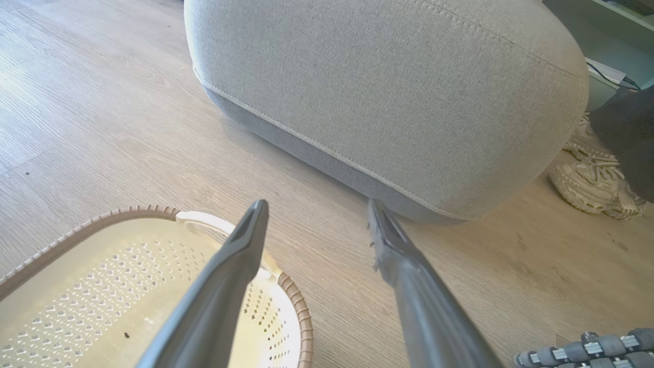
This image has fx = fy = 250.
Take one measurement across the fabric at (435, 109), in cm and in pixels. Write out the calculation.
Real size ≈ 44.8 cm
Edges: (244, 109), (583, 109)
Size in pixels = 583 - 244 = 339 px
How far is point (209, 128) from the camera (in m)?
0.527
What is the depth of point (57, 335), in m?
0.214
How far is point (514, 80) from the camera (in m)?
0.251
